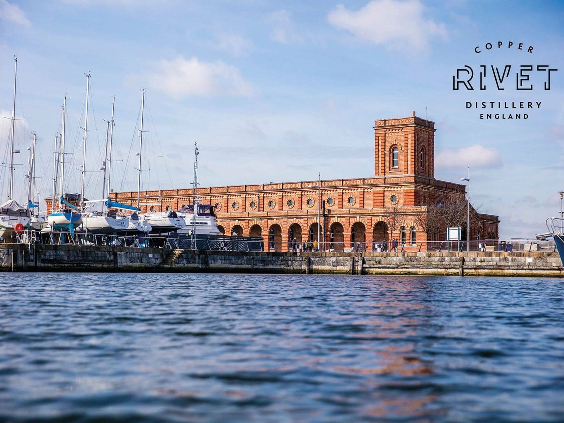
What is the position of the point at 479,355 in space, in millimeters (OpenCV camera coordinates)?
(2975, 2166, 10062)

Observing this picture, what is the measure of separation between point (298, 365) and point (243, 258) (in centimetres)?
4088

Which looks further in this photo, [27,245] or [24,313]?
[27,245]

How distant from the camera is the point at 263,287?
2828 centimetres

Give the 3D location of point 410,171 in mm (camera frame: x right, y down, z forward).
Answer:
(14686, -4561, 76562)

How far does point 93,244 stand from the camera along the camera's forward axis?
43406mm

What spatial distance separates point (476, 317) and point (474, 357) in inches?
237

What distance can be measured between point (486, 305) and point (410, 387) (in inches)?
485

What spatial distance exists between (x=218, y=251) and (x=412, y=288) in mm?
23095

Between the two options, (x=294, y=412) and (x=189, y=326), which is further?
(x=189, y=326)

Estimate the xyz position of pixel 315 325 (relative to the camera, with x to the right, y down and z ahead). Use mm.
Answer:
(666, 2300, 13469)

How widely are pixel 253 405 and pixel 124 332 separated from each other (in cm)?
581

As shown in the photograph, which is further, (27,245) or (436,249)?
(436,249)

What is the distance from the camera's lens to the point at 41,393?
7.30 metres

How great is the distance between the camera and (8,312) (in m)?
15.4

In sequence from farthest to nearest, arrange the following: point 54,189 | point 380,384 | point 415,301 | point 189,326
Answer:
1. point 54,189
2. point 415,301
3. point 189,326
4. point 380,384

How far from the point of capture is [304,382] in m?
7.88

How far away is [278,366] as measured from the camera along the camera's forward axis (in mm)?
8836

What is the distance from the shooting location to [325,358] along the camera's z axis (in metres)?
9.53

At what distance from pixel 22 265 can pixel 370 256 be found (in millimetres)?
24488

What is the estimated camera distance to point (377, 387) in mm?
7684

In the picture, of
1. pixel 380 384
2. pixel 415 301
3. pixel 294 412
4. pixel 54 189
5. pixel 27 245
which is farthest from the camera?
pixel 54 189

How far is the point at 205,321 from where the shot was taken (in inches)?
551
